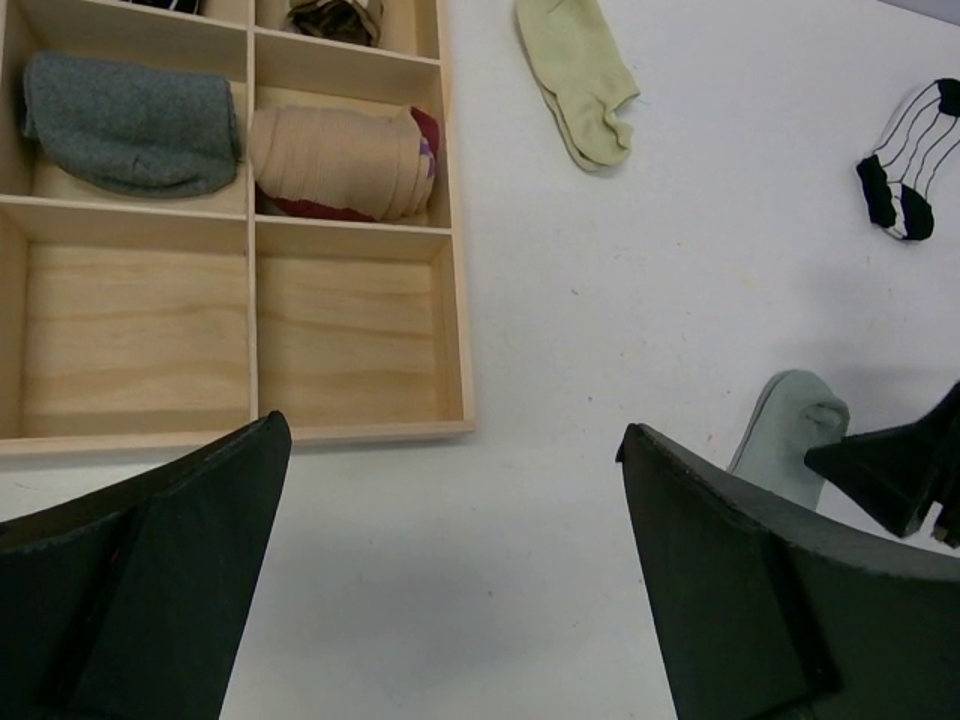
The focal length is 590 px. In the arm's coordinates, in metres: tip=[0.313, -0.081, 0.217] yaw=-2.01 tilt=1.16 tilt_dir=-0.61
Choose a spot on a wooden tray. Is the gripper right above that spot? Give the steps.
Wooden tray: at (165, 321)
Where the gripper would land: (338, 474)
Offset right in the image ≈ -0.099 m
Offset up in the image ≈ 0.078 m
Image right, in the arm's axes = (cos(yaw), sin(yaw)) = (cos(-2.01), sin(-2.01)) = (-0.425, -0.905)
Image up, in the arm's axes = (-sin(yaw), cos(yaw)) = (0.905, -0.425)
Move = offset right × image right + offset up × image up = -0.099 × (-0.425, -0.905) + 0.078 × (0.905, -0.425) = (0.113, 0.056) m
Goal = tip + move = (0.313, -0.081) + (0.113, 0.056) = (0.426, -0.025) m
Distance to move = √(0.113² + 0.056²) = 0.126 m
Lined up (within 0.02 m)? 0.126 ≥ 0.02, so no
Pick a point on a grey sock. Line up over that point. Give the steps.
Grey sock: at (141, 131)
Where the gripper would land: (338, 474)
Offset right in the image ≈ -0.118 m
Offset up in the image ≈ 0.168 m
Image right, in the arm's axes = (cos(yaw), sin(yaw)) = (cos(-2.01), sin(-2.01)) = (-0.425, -0.905)
Image up, in the arm's axes = (-sin(yaw), cos(yaw)) = (0.905, -0.425)
Move = offset right × image right + offset up × image up = -0.118 × (-0.425, -0.905) + 0.168 × (0.905, -0.425) = (0.202, 0.035) m
Goal = tip + move = (0.313, -0.081) + (0.202, 0.035) = (0.515, -0.046) m
Distance to move = √(0.202² + 0.035²) = 0.205 m
Already lined up (within 0.02 m)? 0.205 ≥ 0.02, so no
